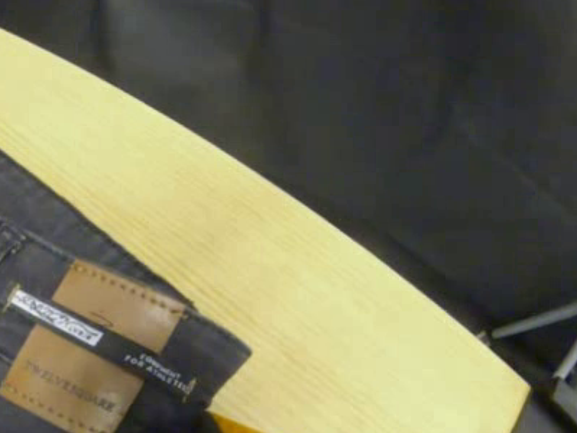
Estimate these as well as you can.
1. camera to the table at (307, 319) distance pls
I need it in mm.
Approx. 185 mm.
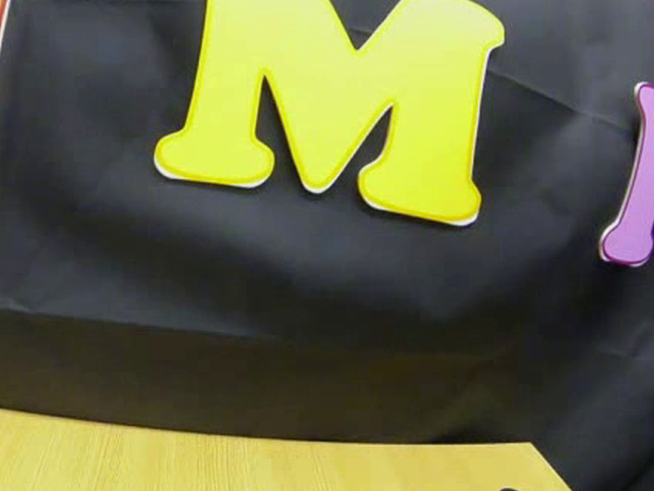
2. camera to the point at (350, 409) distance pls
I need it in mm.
Approx. 615 mm.
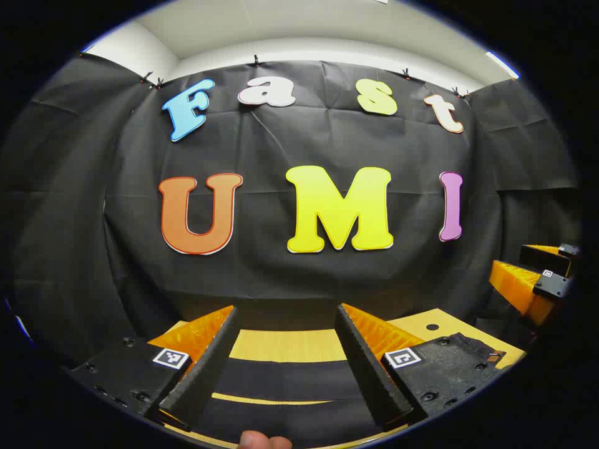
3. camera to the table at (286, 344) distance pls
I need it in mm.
Approx. 562 mm.
